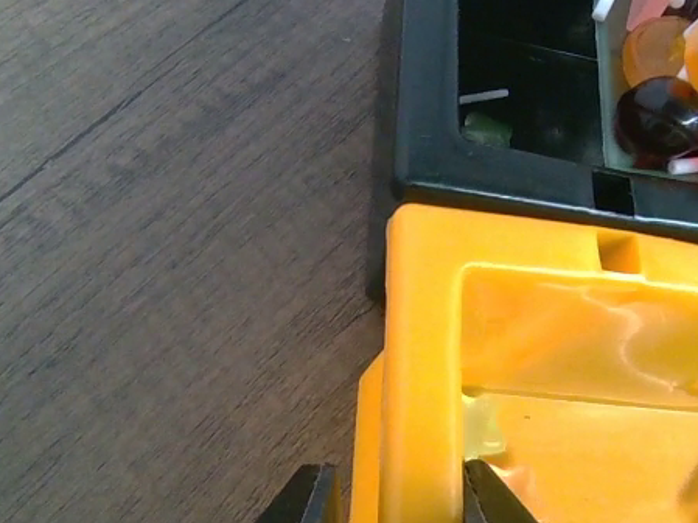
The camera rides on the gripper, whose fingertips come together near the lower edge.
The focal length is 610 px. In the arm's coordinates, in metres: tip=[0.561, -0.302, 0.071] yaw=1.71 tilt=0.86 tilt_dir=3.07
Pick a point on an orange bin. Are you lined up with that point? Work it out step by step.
Orange bin: at (607, 344)
Spot straight below the gripper: (394, 498)
Error right in the image ≈ 0.043 m
Error up in the image ≈ 0.028 m
Image right, in the arm's axes = (cos(yaw), sin(yaw)) = (cos(1.71), sin(1.71)) = (-0.139, 0.990)
Image up, in the arm's axes = (-sin(yaw), cos(yaw)) = (-0.990, -0.139)
Move = error right × image right + error up × image up = 0.043 × (-0.139, 0.990) + 0.028 × (-0.990, -0.139) = (-0.034, 0.039) m
New position = tip + move = (0.561, -0.302) + (-0.034, 0.039) = (0.527, -0.263) m
Length of the move = √((-0.034)² + 0.039²) = 0.052 m
Lined up (within 0.02 m)? 0.052 ≥ 0.02, so no
